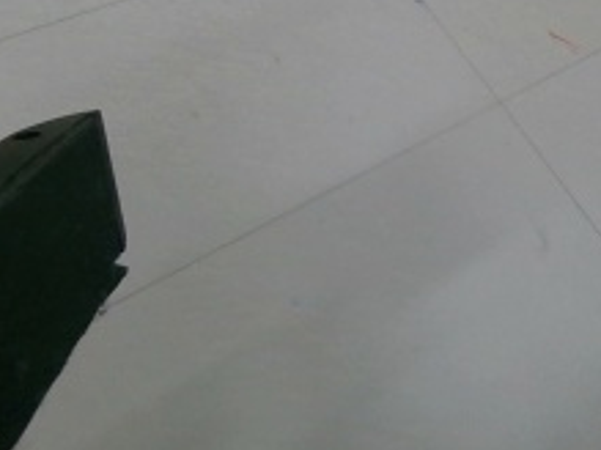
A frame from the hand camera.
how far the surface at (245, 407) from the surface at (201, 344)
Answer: 20 mm
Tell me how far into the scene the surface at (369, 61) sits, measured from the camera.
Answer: 200 mm
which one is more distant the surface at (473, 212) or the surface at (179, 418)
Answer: the surface at (473, 212)
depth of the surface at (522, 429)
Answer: 160 mm
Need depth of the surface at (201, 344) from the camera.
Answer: 163 mm
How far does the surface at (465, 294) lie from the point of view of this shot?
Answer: 173 mm
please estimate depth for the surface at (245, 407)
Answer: 158 mm
